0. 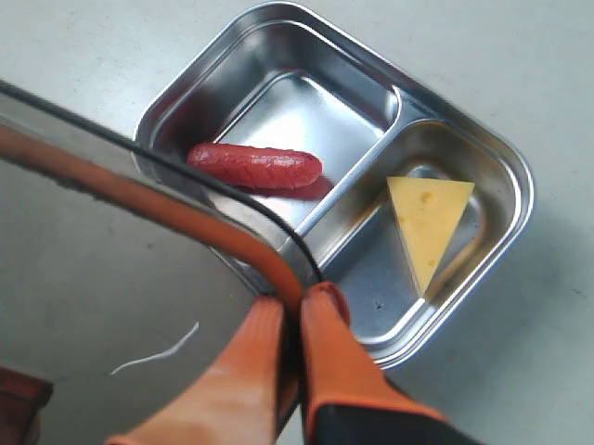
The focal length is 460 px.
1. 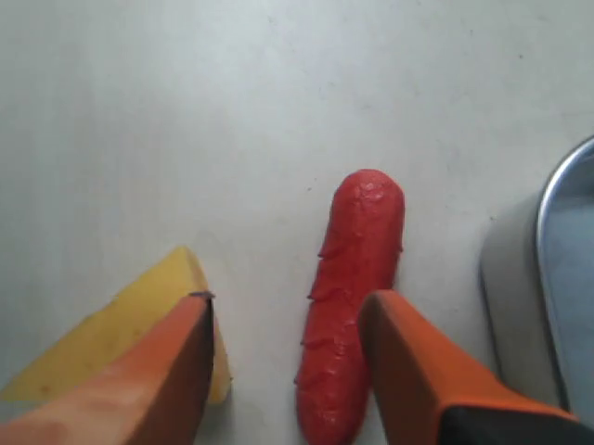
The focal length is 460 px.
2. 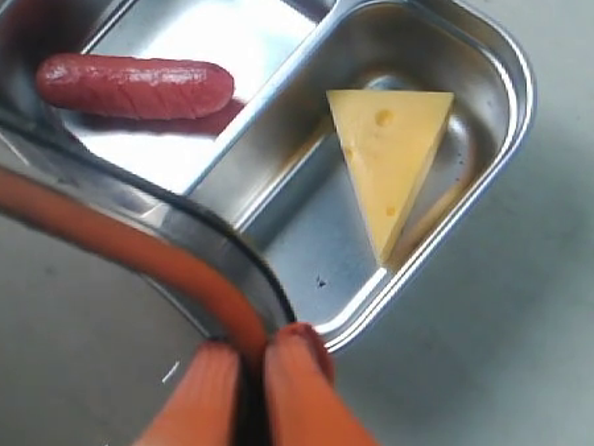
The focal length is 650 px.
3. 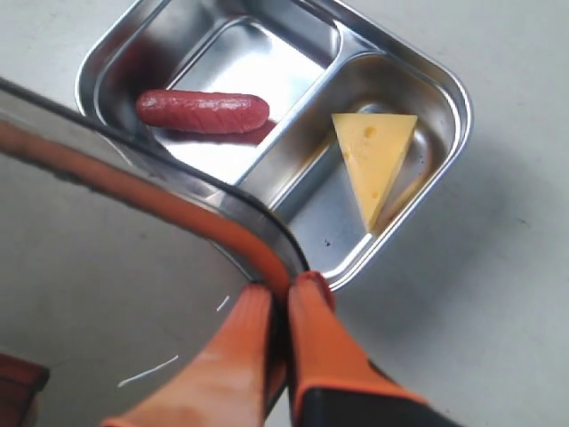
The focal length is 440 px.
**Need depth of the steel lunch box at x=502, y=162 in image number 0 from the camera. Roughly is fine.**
0.25 meters

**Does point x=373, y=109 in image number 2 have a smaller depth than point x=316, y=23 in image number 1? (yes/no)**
no

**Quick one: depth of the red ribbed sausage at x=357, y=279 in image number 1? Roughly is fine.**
0.16 meters

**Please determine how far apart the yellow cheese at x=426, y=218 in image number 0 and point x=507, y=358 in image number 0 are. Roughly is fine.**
0.09 meters

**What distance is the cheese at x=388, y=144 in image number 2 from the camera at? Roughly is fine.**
0.26 meters

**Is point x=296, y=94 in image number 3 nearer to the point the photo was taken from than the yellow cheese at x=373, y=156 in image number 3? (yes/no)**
no

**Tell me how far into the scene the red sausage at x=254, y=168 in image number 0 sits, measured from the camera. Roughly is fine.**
0.31 meters

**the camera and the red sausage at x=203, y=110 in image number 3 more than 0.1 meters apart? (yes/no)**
yes

